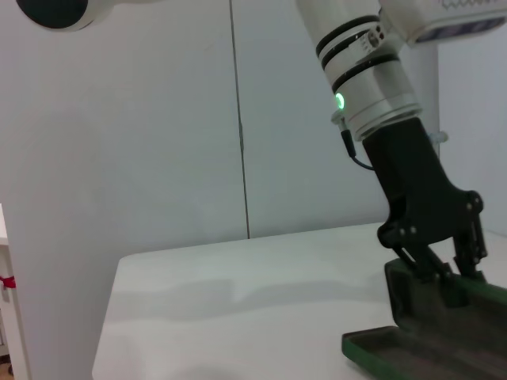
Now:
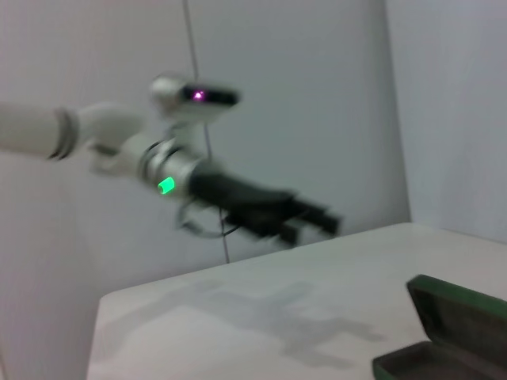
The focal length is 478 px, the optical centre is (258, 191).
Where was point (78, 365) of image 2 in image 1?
[93, 323]
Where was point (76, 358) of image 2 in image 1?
[91, 316]
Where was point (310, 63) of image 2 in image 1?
hidden
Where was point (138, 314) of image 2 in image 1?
[156, 280]
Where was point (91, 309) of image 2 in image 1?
[110, 270]
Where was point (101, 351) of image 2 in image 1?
[117, 312]
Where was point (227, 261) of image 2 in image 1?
[248, 237]
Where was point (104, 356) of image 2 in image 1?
[120, 317]
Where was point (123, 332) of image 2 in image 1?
[140, 296]
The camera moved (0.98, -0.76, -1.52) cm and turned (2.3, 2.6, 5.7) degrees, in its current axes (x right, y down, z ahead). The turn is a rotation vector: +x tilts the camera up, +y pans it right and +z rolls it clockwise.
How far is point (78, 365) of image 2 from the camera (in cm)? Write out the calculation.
In image 1: (93, 323)
Lens distortion: small
Without the rotation = (93, 323) rotated by (-2.3, -2.6, -5.7) degrees = (81, 364)
Disparity in x = 81 - 78 = 3 px, too small to triangulate
Depth by eye ≈ 86.1 cm
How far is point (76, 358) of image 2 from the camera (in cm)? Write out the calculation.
In image 1: (91, 316)
Lens distortion: small
Without the rotation = (91, 316) rotated by (-2.3, -2.6, -5.7) degrees = (79, 357)
Disparity in x = 79 - 76 = 3 px, too small to triangulate
Depth by eye ≈ 85.8 cm
